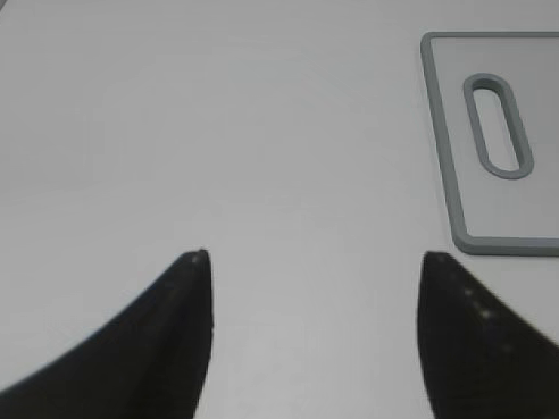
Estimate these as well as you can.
1. side-to-side offset of the board seen at (455, 220) from fingertips
right: 10.3 cm
2. What is the depth gap between the gripper fingertips and the board seen at (455, 220), along the approach direction only?
around 25.0 cm
